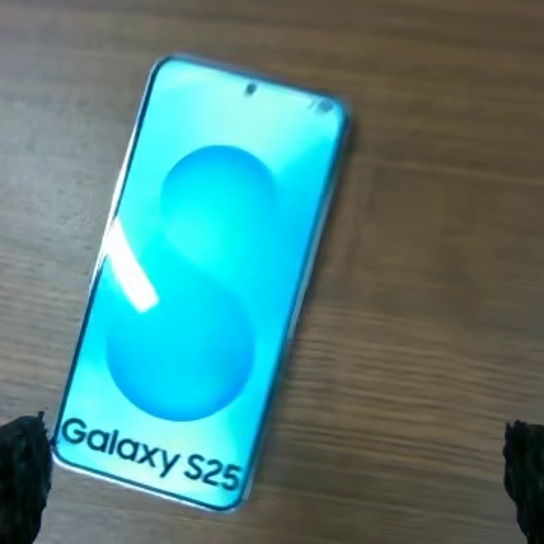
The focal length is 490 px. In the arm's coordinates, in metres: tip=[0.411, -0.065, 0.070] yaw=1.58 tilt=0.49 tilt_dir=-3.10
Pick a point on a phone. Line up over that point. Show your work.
Phone: at (204, 272)
Where the gripper would land: (289, 377)
Gap right in the image ≈ -0.029 m
Gap up in the image ≈ 0.036 m
Image right, in the arm's axes = (cos(yaw), sin(yaw)) = (cos(1.58), sin(1.58)) = (-0.009, 1.000)
Image up, in the arm's axes = (-sin(yaw), cos(yaw)) = (-1.000, -0.009)
Move = gap right · image right + gap up · image up = -0.029 · (-0.009, 1.000) + 0.036 · (-1.000, -0.009) = (-0.036, -0.029) m
Goal = tip + move = (0.411, -0.065) + (-0.036, -0.029) = (0.375, -0.094) m
Distance to move = √((-0.036)² + (-0.029)²) = 0.046 m
Lined up before the move (within 0.02 m)? 0.046 ≥ 0.02, so no
